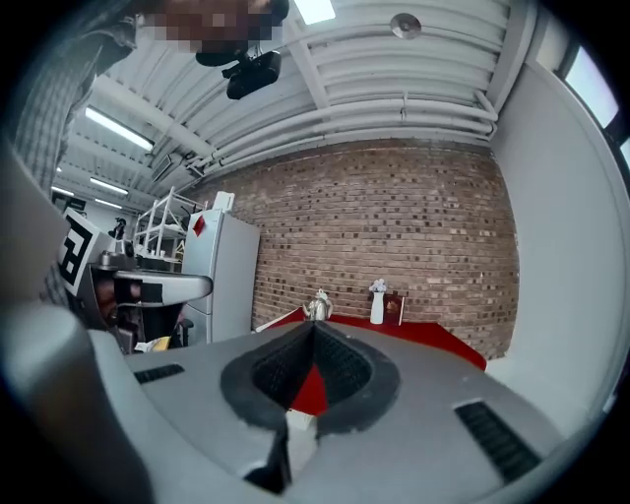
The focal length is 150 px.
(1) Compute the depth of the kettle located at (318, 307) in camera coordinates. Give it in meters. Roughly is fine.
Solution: about 0.85 m
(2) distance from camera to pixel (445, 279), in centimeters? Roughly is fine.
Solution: about 96 cm
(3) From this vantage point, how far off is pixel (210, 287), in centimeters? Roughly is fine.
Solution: about 14 cm
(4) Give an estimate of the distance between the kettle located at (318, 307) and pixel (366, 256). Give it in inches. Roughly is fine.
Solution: about 24 in
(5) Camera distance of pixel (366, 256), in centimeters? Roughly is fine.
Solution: about 121 cm
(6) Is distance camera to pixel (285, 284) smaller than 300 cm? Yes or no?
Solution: yes
